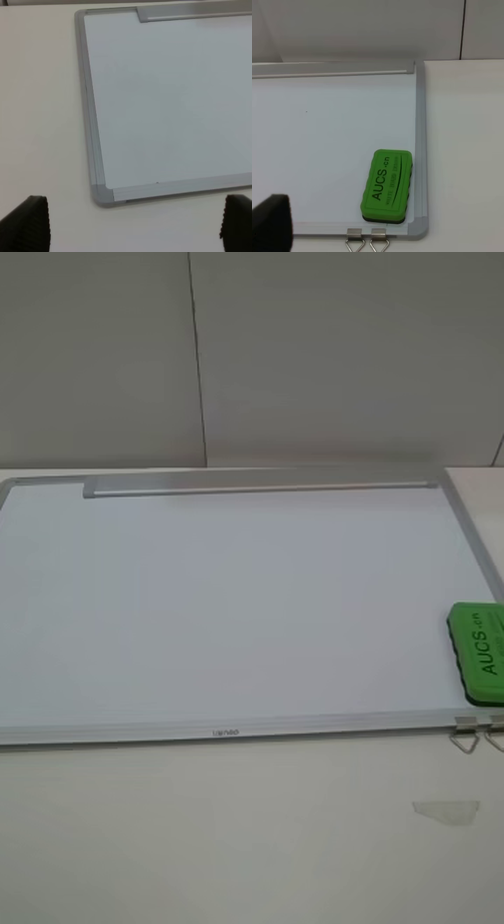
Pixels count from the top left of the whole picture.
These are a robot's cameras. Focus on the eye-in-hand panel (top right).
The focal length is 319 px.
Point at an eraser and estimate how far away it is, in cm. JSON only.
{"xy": [386, 187], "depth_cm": 42.2}
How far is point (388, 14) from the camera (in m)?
0.587
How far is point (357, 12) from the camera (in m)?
0.588
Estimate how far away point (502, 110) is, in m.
0.529
